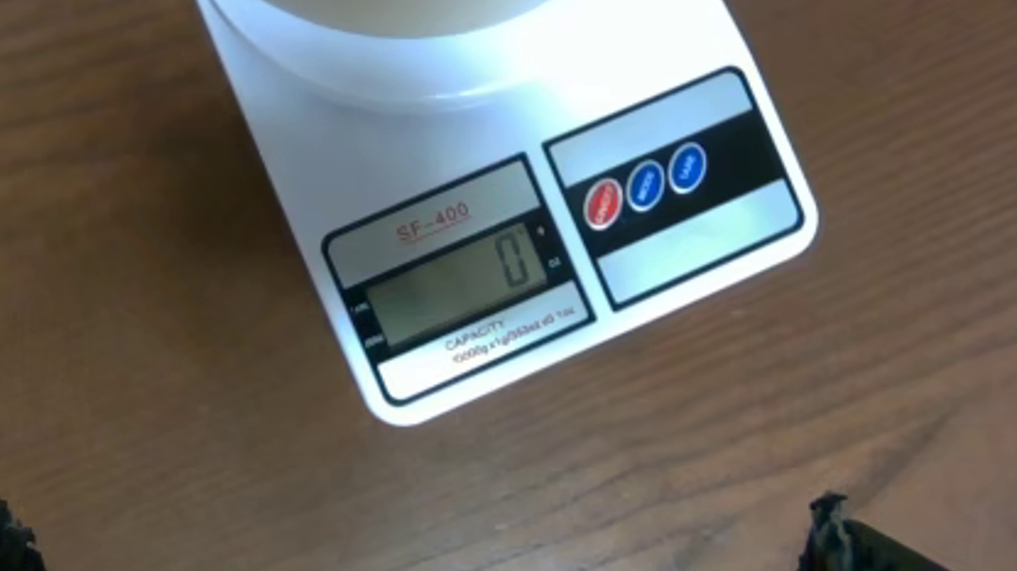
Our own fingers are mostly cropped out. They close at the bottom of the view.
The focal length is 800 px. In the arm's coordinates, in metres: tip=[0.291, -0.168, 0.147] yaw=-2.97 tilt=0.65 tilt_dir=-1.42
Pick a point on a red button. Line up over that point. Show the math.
Red button: pixel (604, 199)
Going straight down, the gripper lands at: (411, 485)
Offset right in the picture: about 0.057 m
Offset up in the picture: about 0.085 m
Picture right, in the arm's axes = (cos(yaw), sin(yaw)) = (cos(-2.97), sin(-2.97)) = (-0.985, -0.171)
Picture up, in the arm's axes = (-sin(yaw), cos(yaw)) = (0.171, -0.985)
Move = offset right * picture right + offset up * picture up = 0.057 * (-0.985, -0.171) + 0.085 * (0.171, -0.985) = (-0.042, -0.093) m
New position = tip + move = (0.291, -0.168) + (-0.042, -0.093) = (0.249, -0.261) m
Length of the move = sqrt((-0.042)^2 + (-0.093)^2) = 0.102 m
Lined up already (within 0.02 m)? 0.102 >= 0.02, so no
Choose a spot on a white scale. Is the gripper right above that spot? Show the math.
White scale: pixel (540, 175)
Going straight down, the gripper lands at: (411, 485)
Offset right in the picture: about 0.037 m
Offset up in the picture: about 0.093 m
Picture right, in the arm's axes = (cos(yaw), sin(yaw)) = (cos(-2.97), sin(-2.97)) = (-0.985, -0.171)
Picture up, in the arm's axes = (-sin(yaw), cos(yaw)) = (0.171, -0.985)
Move = offset right * picture right + offset up * picture up = 0.037 * (-0.985, -0.171) + 0.093 * (0.171, -0.985) = (-0.021, -0.098) m
New position = tip + move = (0.291, -0.168) + (-0.021, -0.098) = (0.270, -0.266) m
Length of the move = sqrt((-0.021)^2 + (-0.098)^2) = 0.100 m
Lined up (within 0.02 m)? 0.100 >= 0.02, so no
